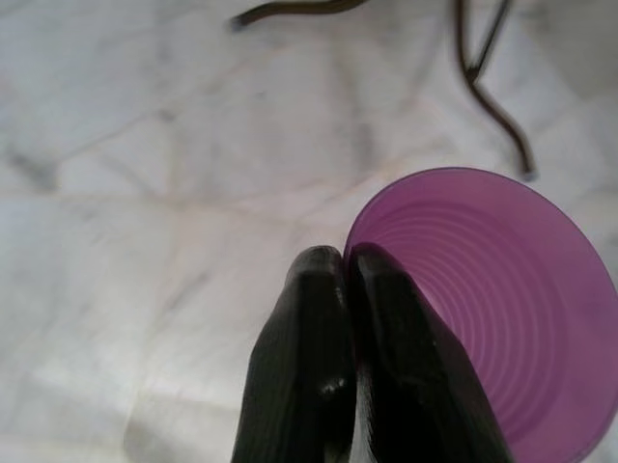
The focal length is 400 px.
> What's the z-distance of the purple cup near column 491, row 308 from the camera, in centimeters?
13.0 cm
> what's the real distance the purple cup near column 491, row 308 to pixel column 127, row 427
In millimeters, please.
638 mm
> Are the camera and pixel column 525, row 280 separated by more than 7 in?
no
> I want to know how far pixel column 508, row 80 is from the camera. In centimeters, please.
82.0 cm
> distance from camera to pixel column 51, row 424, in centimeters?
58.6 cm
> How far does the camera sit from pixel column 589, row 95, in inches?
32.8 in
